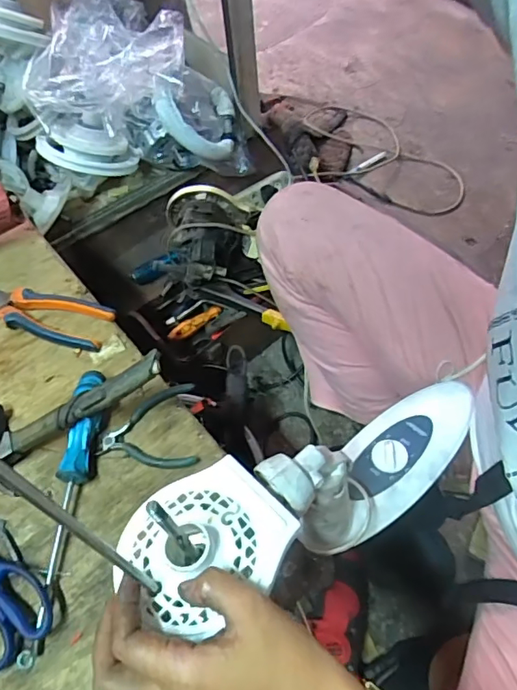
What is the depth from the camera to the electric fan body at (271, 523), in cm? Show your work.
Edges: (144, 596), (473, 403)
Real span across the view ≈ 32.9 cm
Apparent span = √((473 − 144)² + (596 − 403)²) = 381 px
Focal length ≈ 510 px
Distance = focal length × real span ÷ apparent span = 510 × 32.9 ÷ 381 = 44.0 cm
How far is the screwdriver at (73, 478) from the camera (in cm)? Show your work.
Edges: (97, 370), (36, 655)
Real span across the view ≈ 26.9 cm
Apparent span = √((97 − 36)² + (655 − 370)²) = 291 px
Distance = focal length × real span ÷ apparent span = 510 × 26.9 ÷ 291 = 47.1 cm
